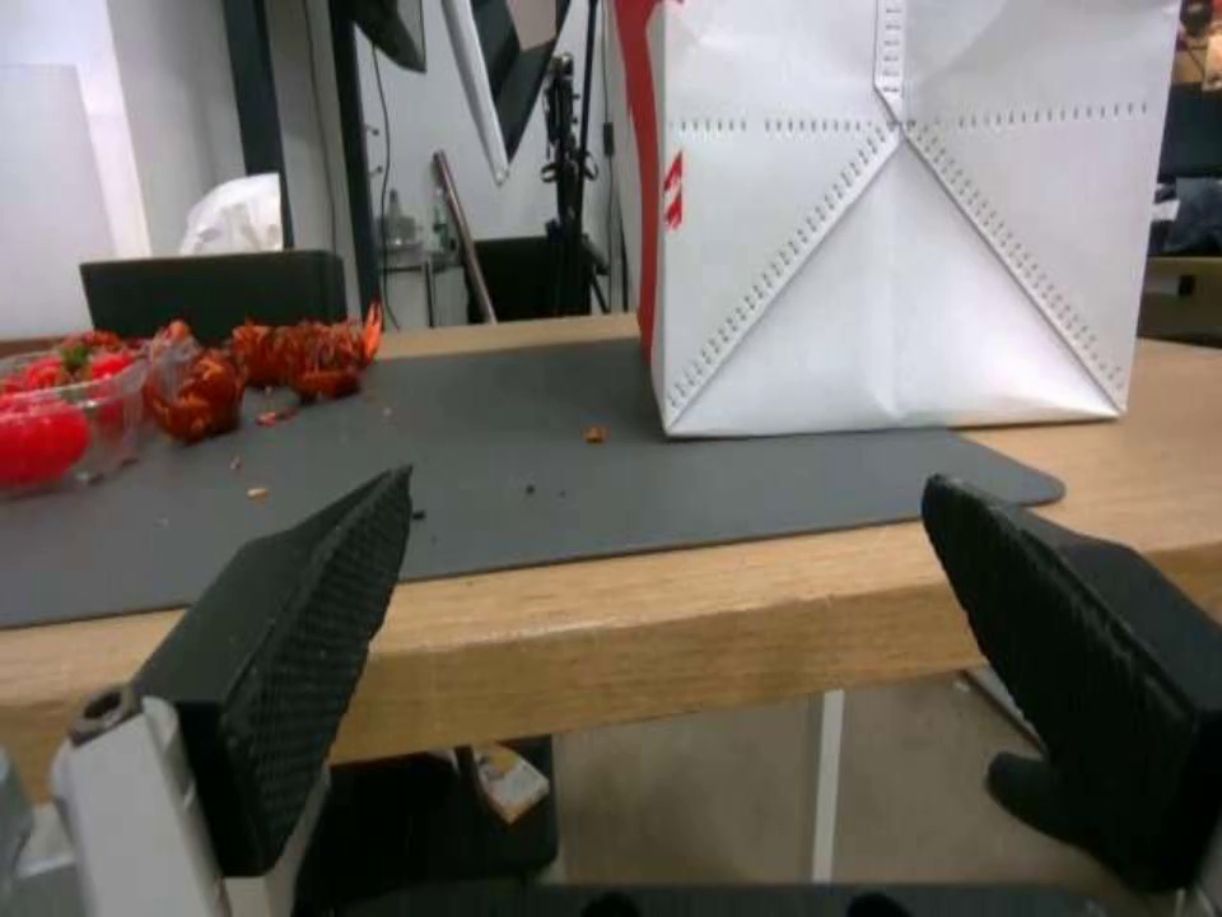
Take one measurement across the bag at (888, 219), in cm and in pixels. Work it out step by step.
Physical size: about 19.7 cm
Edges: (658, 219), (1150, 219)
Size in pixels = 1150 - 658 = 492 px
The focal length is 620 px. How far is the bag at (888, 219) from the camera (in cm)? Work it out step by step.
Depth = focal length * physical size / size in pixels = 620 * 19.7 / 492 = 24.8 cm
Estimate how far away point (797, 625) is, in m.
0.156
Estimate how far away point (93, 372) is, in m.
0.329
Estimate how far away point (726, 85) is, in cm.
24.1
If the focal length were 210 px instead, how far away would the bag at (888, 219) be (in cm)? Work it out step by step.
Depth = focal length * physical size / size in pixels = 210 * 19.7 / 492 = 8.4 cm
